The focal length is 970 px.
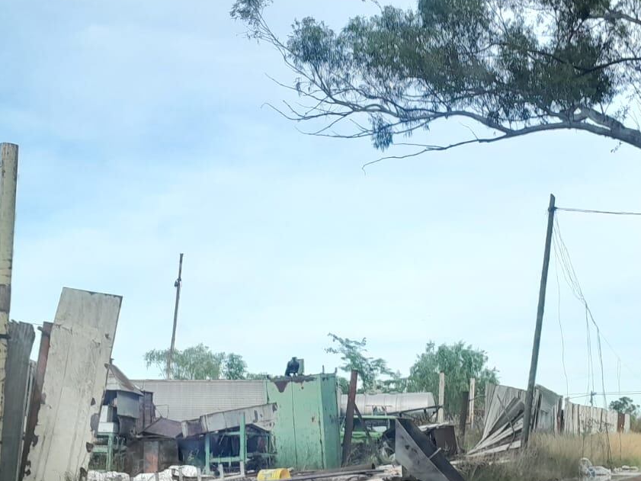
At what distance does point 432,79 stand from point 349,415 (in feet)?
20.0

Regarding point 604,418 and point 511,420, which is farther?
point 604,418

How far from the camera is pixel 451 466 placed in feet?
50.4

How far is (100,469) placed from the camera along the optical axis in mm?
16894

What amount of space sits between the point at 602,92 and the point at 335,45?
4884mm

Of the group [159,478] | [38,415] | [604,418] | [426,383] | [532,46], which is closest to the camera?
[38,415]

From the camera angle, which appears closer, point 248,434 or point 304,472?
point 304,472

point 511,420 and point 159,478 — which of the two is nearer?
point 159,478

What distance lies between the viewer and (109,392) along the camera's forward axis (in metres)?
18.9

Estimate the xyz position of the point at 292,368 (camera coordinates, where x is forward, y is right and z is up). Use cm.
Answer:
(1963, -57, -261)

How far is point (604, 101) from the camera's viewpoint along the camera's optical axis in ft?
54.8

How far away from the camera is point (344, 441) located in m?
17.1

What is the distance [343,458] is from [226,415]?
2.26 metres

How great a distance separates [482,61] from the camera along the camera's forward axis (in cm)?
1708

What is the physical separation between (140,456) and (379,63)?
8.15m

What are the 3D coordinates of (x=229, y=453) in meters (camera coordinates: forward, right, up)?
(18.18, -1.72, -4.03)

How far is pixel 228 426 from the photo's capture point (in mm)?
17457

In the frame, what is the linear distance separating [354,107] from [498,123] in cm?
264

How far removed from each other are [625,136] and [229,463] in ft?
30.0

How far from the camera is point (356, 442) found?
18456 mm

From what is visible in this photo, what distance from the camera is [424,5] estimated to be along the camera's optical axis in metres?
17.5

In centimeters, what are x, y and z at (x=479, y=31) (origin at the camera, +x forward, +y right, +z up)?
(1720, 281, 365)

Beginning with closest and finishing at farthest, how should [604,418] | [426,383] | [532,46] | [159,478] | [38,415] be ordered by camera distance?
[38,415], [159,478], [532,46], [604,418], [426,383]
